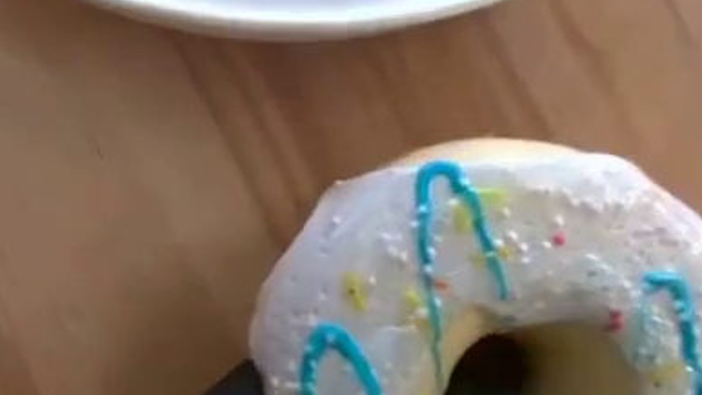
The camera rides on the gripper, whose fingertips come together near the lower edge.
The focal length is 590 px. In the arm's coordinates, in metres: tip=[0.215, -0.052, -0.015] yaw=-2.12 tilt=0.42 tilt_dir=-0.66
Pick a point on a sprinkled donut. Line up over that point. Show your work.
Sprinkled donut: pixel (513, 235)
Spot straight below the gripper: (351, 382)
Offset right in the image ≈ 0.016 m
Offset up in the image ≈ 0.022 m
Image right, in the arm's axes = (cos(yaw), sin(yaw)) = (cos(-2.12), sin(-2.12)) = (-0.522, -0.853)
Image up, in the arm's axes = (-sin(yaw), cos(yaw)) = (0.853, -0.522)
Move = offset right × image right + offset up × image up = 0.016 × (-0.522, -0.853) + 0.022 × (0.853, -0.522) = (0.010, -0.025) m
Goal = tip + move = (0.215, -0.052) + (0.010, -0.025) = (0.225, -0.077) m
Distance to move = √(0.010² + (-0.025)²) = 0.027 m
Already lined up (within 0.02 m)? 0.027 ≥ 0.02, so no
